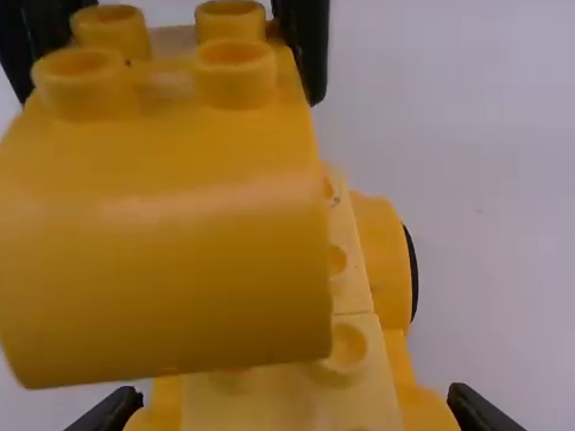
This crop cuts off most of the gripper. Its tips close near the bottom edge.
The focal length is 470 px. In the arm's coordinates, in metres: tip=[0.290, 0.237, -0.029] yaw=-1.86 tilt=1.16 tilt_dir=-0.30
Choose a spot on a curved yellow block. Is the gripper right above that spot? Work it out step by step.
Curved yellow block: pixel (379, 224)
Where the gripper would land: (295, 412)
Gap right in the image ≈ 0.017 m
Gap up in the image ≈ 0.030 m
Image right, in the arm's axes = (cos(yaw), sin(yaw)) = (cos(-1.86), sin(-1.86)) = (-0.285, -0.958)
Image up, in the arm's axes = (-sin(yaw), cos(yaw)) = (0.958, -0.285)
Move = gap right × image right + gap up × image up = 0.017 × (-0.285, -0.958) + 0.030 × (0.958, -0.285) = (0.024, -0.025) m
Goal = tip + move = (0.290, 0.237) + (0.024, -0.025) = (0.314, 0.212) m
Distance to move = √(0.024² + (-0.025)²) = 0.035 m
Lined up (within 0.02 m)? 0.035 ≥ 0.02, so no
